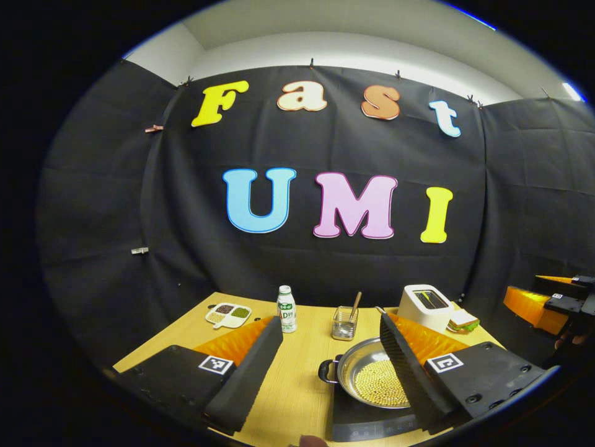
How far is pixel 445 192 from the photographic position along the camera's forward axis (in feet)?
2.484

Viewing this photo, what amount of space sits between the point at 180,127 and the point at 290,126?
68.8cm

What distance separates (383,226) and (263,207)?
0.542 metres

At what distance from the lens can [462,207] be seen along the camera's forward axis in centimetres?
74.8

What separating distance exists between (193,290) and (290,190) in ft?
2.630

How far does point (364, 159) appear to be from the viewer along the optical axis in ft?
2.674

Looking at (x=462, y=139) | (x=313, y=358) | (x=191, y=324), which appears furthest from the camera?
(x=462, y=139)

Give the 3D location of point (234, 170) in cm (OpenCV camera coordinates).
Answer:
(-30.3, -28.0, 87.5)

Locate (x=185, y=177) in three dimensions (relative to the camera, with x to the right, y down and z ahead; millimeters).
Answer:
(-601, -271, 901)

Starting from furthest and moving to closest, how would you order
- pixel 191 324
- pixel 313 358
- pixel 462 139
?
pixel 462 139 → pixel 191 324 → pixel 313 358

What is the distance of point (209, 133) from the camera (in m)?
0.877

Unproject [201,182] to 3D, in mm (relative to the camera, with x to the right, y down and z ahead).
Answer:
(-489, -231, 895)

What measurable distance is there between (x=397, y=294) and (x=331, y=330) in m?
0.439

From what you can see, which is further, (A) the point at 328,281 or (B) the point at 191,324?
(A) the point at 328,281

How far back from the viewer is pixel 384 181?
802 millimetres

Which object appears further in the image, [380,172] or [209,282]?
[209,282]

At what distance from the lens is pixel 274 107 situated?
0.832 m

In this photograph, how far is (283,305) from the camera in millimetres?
583

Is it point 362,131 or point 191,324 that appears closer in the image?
point 191,324

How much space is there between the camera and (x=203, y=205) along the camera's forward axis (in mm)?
898

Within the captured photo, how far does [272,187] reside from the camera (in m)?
0.866

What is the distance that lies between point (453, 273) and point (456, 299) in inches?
8.34

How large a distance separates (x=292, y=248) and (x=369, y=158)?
577 mm
